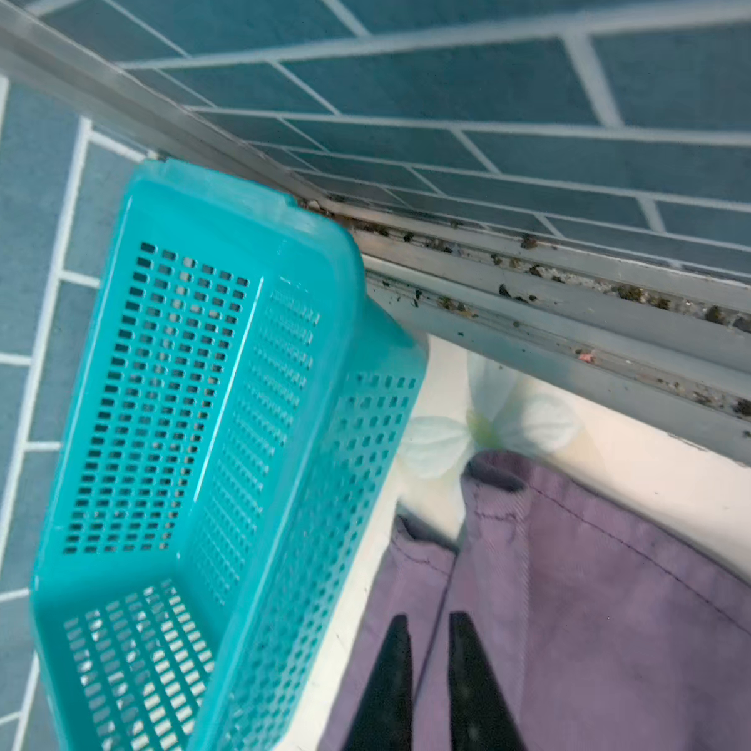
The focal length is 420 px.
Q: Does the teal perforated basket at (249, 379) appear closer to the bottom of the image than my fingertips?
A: No.
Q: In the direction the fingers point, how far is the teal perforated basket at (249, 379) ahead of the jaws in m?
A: 0.267 m.
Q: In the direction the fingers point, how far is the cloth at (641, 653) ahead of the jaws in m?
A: 0.053 m.
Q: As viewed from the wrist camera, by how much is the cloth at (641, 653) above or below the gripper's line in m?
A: Down 0.089 m.
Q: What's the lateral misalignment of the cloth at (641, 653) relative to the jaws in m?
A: Right 0.095 m.
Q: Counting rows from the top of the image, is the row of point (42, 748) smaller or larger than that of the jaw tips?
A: Larger.
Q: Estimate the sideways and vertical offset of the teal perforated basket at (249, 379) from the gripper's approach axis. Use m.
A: Left 0.150 m / down 0.071 m.
